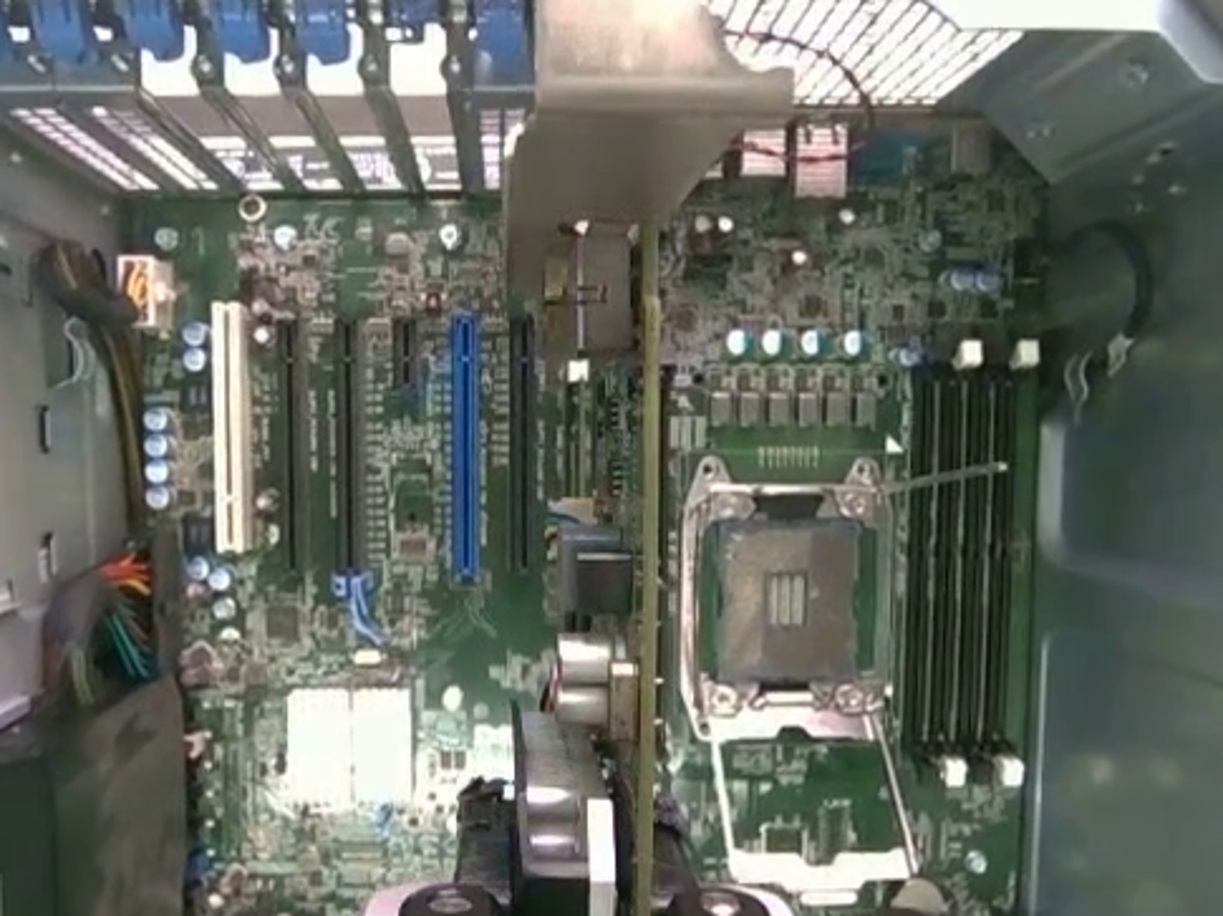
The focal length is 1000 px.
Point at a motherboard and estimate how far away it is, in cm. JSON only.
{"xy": [379, 458], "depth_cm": 35.5}
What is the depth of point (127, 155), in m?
0.295
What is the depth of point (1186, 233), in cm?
27.5
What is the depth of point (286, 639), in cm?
35.9
